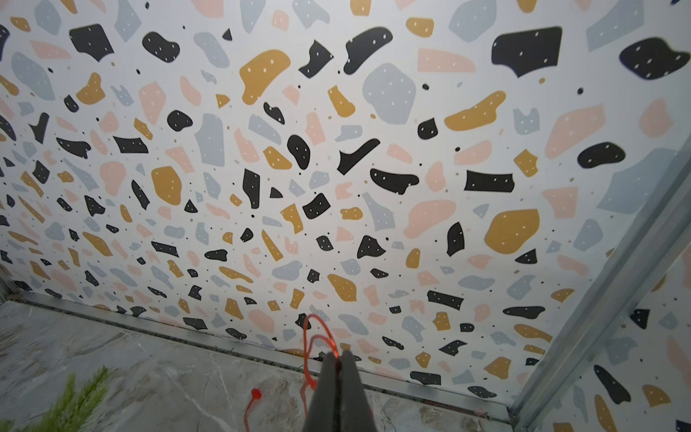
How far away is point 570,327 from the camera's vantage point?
373mm

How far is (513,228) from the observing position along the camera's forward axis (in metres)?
0.33

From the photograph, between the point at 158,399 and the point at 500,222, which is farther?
the point at 158,399

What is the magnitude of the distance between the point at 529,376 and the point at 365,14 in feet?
1.81

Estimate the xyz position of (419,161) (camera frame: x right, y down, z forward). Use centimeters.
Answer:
(8.9, -6.2, 31.8)

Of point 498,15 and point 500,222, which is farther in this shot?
point 500,222

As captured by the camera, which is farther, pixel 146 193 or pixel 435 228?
pixel 146 193

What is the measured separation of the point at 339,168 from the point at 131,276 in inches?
20.42

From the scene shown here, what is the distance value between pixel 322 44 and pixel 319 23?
0.058ft

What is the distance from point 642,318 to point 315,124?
43.6cm

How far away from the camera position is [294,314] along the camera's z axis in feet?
1.63

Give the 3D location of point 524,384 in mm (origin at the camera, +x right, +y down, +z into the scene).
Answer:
(307, 268, 456)

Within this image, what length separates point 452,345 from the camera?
449 mm

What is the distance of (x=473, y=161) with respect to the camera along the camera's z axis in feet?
1.00

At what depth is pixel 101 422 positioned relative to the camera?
1.392 feet

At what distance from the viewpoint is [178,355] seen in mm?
519

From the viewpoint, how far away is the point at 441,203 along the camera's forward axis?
1.105 feet
